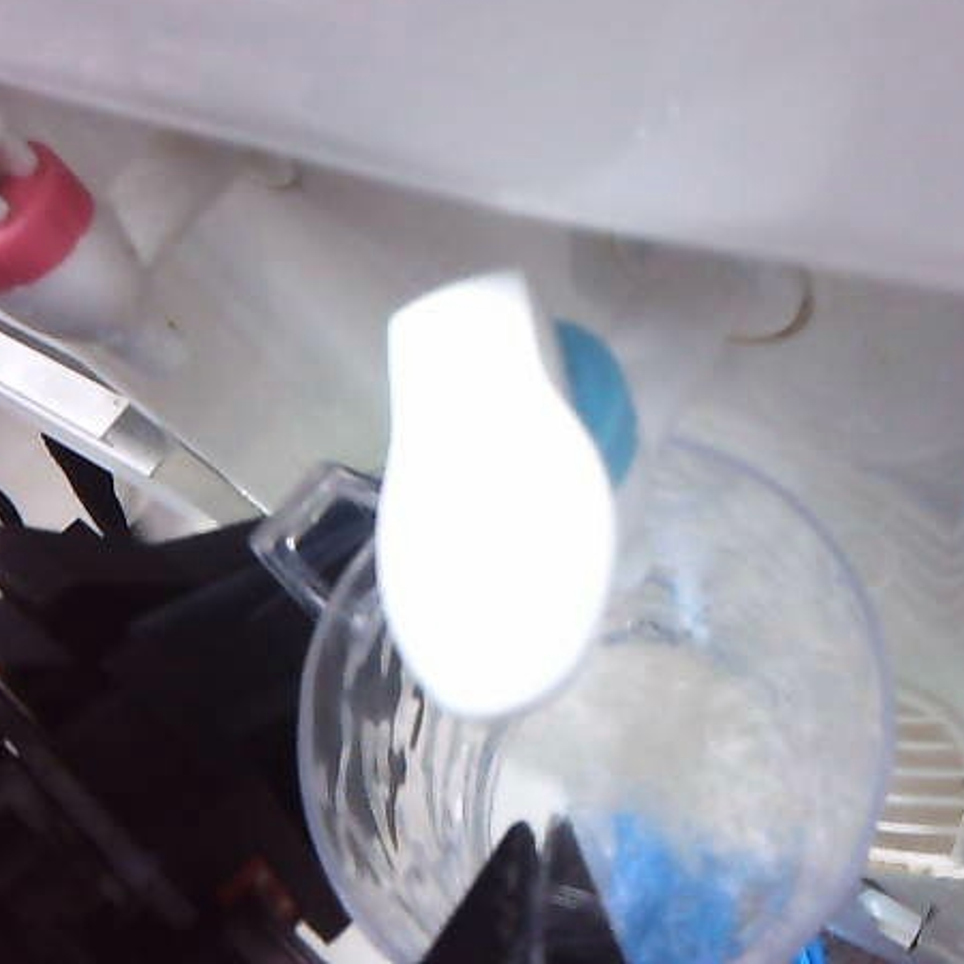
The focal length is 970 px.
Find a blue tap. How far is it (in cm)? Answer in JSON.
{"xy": [607, 395], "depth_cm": 11.1}
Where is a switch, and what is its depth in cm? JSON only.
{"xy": [493, 498], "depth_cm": 7.9}
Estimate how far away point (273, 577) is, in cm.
17.1
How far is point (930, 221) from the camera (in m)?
0.06
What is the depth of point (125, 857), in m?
0.12
